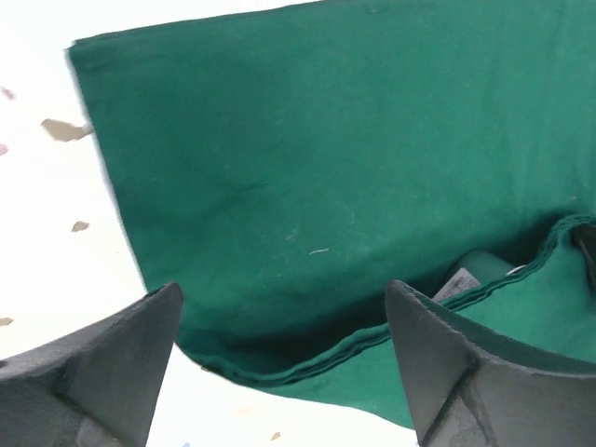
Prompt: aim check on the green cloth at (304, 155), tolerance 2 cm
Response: yes

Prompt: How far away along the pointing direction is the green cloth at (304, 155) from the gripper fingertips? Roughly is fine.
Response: The remaining forward travel before the fingers are even with the green cloth at (304, 155) is 9 cm.

